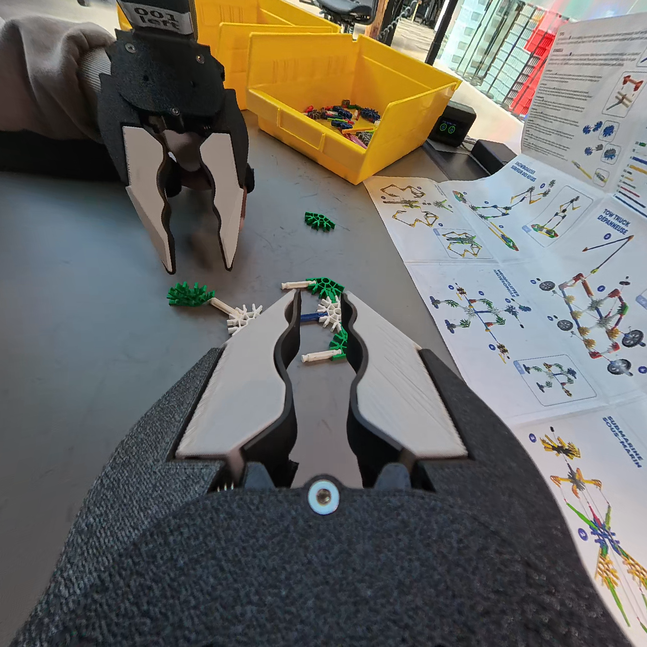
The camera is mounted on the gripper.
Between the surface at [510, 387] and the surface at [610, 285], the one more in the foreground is the surface at [510, 387].
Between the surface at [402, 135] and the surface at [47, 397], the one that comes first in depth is the surface at [47, 397].
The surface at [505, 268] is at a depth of 34.7 centimetres.
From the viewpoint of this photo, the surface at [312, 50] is 42.4 centimetres away.
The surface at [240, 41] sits 36.5 centimetres from the camera.
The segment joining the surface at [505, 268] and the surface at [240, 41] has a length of 46.3 centimetres.
